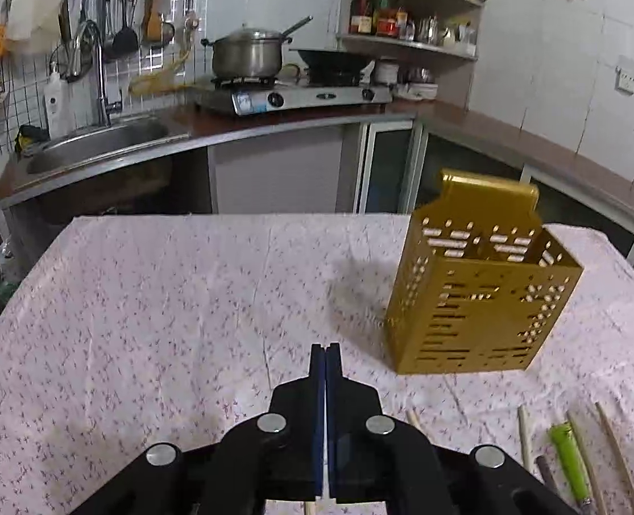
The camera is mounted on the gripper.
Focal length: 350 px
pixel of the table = 153,316
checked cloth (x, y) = No checked cloth in this image.
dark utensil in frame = Yes.
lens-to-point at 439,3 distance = 145.9 centimeters.
